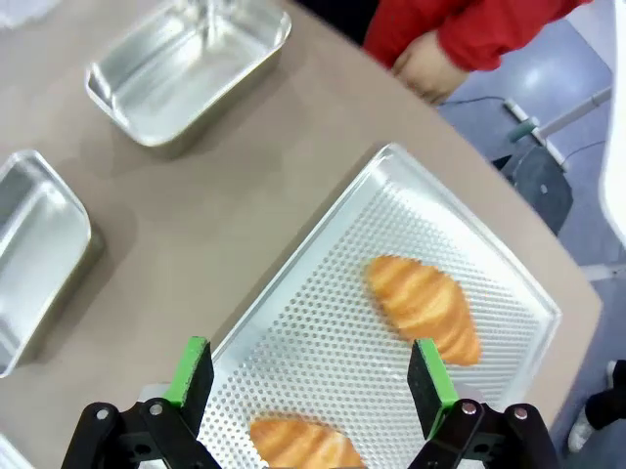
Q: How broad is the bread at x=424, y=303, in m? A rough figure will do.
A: 0.07 m
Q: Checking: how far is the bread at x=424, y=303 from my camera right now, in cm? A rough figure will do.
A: 29 cm
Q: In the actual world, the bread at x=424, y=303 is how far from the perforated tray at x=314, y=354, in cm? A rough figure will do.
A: 11 cm
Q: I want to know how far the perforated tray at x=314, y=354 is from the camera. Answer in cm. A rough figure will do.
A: 31 cm
